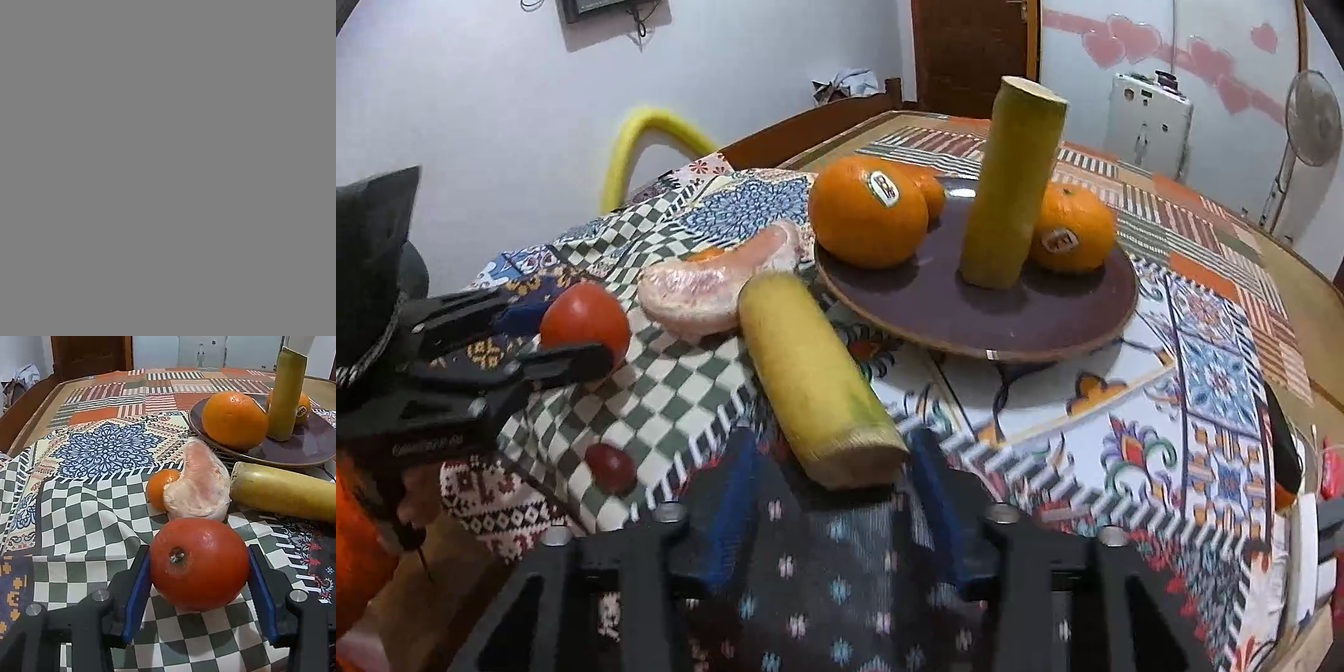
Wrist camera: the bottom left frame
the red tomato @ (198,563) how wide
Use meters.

0.044m

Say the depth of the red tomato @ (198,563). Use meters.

0.092m

